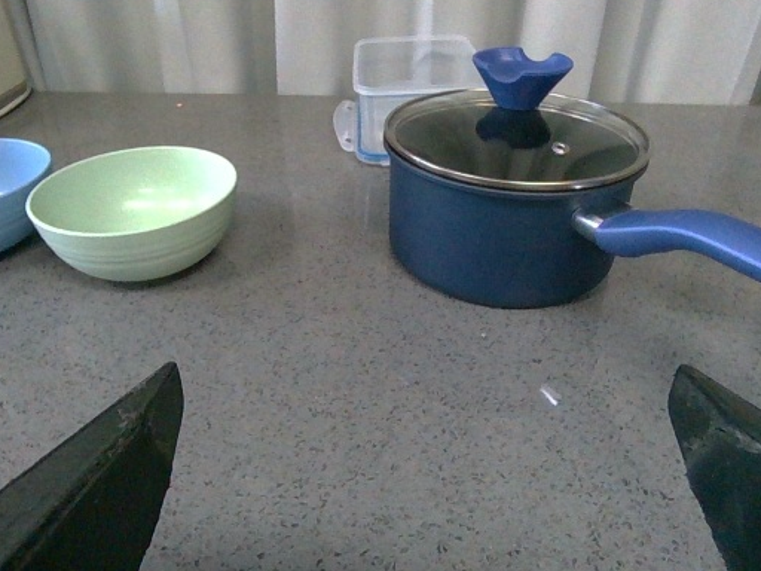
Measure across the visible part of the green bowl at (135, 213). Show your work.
True span ≈ 12.7 cm
Opposite edges: (27, 213), (232, 213)
Span in the image = 232 - 27 = 205 px
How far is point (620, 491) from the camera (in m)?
0.26
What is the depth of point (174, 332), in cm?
35.5
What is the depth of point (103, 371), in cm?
32.6
